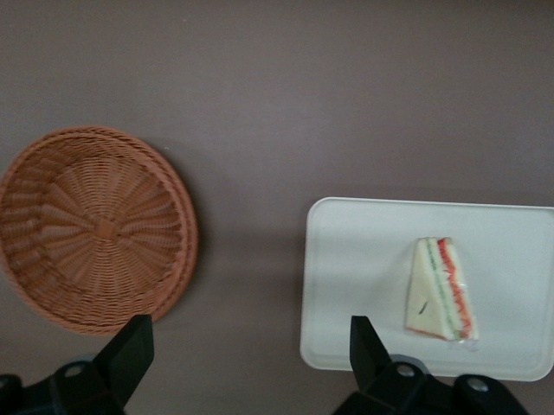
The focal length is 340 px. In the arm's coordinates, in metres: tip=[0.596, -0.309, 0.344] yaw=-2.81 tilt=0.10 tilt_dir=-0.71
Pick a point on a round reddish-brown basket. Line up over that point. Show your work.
Round reddish-brown basket: pixel (95, 230)
Going straight down, the gripper lands at: (281, 228)
Offset right in the picture ≈ -0.276 m
Offset up in the picture ≈ 0.000 m
Picture right, in the arm's axes = (cos(yaw), sin(yaw)) = (cos(-2.81), sin(-2.81)) = (-0.946, -0.326)
Picture up, in the arm's axes = (-sin(yaw), cos(yaw)) = (0.326, -0.946)
Move = offset right × picture right + offset up × picture up = -0.276 × (-0.946, -0.326) + 0.000 × (0.326, -0.946) = (0.261, 0.090) m
Target = tip + move = (0.596, -0.309) + (0.261, 0.090) = (0.857, -0.219) m
Length of the move = √(0.261² + 0.090²) = 0.276 m
Lined up before the move (within 0.02 m)? 0.276 ≥ 0.02, so no
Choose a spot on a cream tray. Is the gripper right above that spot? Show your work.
Cream tray: pixel (363, 259)
Going straight down, the gripper lands at: (281, 228)
Offset right in the picture ≈ 0.123 m
Offset up in the picture ≈ -0.050 m
Picture right, in the arm's axes = (cos(yaw), sin(yaw)) = (cos(-2.81), sin(-2.81)) = (-0.946, -0.326)
Picture up, in the arm's axes = (-sin(yaw), cos(yaw)) = (0.326, -0.946)
Move = offset right × picture right + offset up × picture up = 0.123 × (-0.946, -0.326) + (-0.050) × (0.326, -0.946) = (-0.133, 0.007) m
Target = tip + move = (0.596, -0.309) + (-0.133, 0.007) = (0.463, -0.302) m
Length of the move = √((-0.133)² + 0.007²) = 0.133 m
Lined up (within 0.02 m)? 0.133 ≥ 0.02, so no
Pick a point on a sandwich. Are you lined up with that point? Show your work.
Sandwich: pixel (441, 290)
Going straight down, the gripper lands at: (281, 228)
Offset right in the picture ≈ 0.214 m
Offset up in the picture ≈ -0.079 m
Picture right, in the arm's axes = (cos(yaw), sin(yaw)) = (cos(-2.81), sin(-2.81)) = (-0.946, -0.326)
Picture up, in the arm's axes = (-sin(yaw), cos(yaw)) = (0.326, -0.946)
Move = offset right × picture right + offset up × picture up = 0.214 × (-0.946, -0.326) + (-0.079) × (0.326, -0.946) = (-0.228, 0.005) m
Target = tip + move = (0.596, -0.309) + (-0.228, 0.005) = (0.368, -0.304) m
Length of the move = √((-0.228)² + 0.005²) = 0.228 m
Lined up (within 0.02 m)? 0.228 ≥ 0.02, so no
